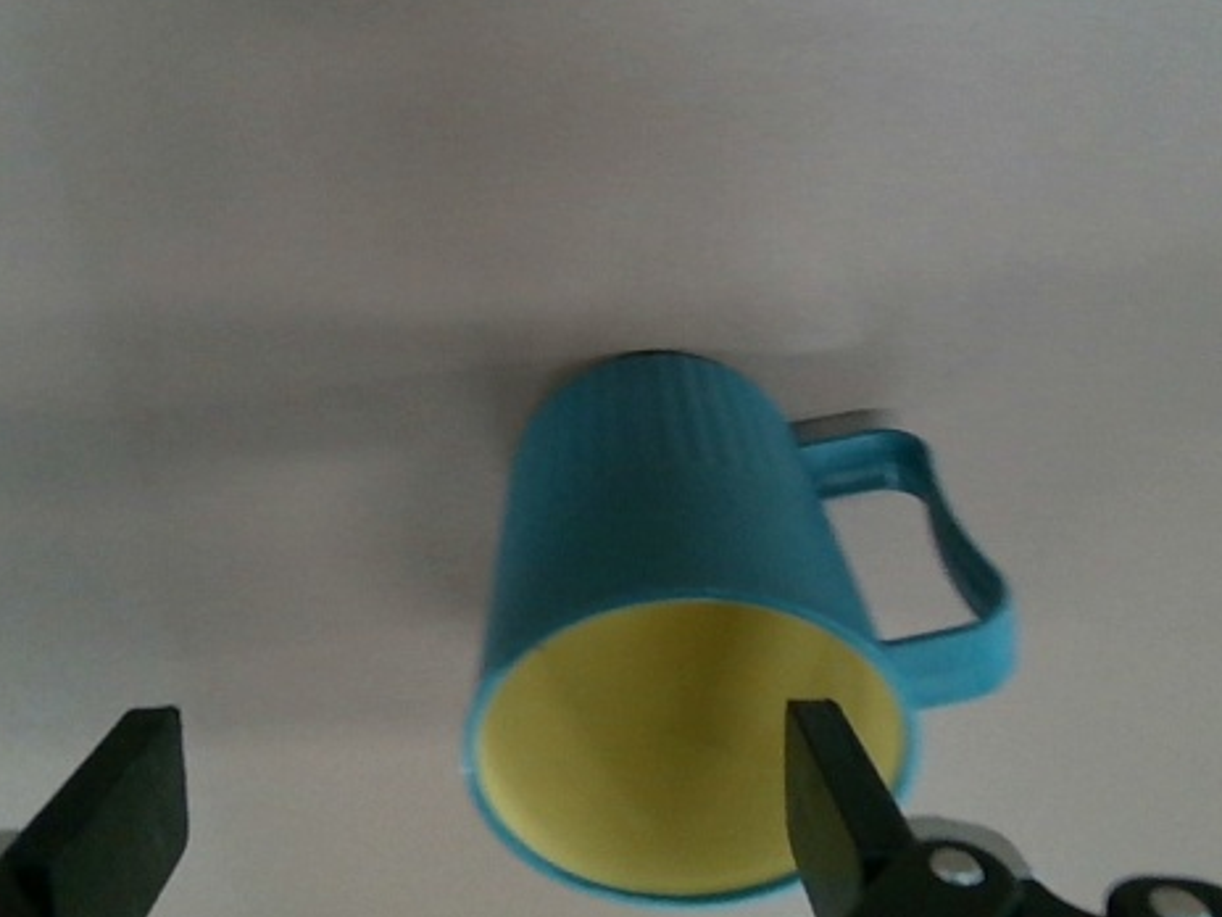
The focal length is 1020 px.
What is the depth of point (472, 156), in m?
0.23
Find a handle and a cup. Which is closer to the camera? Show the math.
Handle: at (954, 662), depth: about 19.1 cm
Cup: at (680, 596), depth: about 17.0 cm
Depths: 17.0 < 19.1
Closer to the camera: cup
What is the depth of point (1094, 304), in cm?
24.5
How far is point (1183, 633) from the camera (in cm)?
28.8
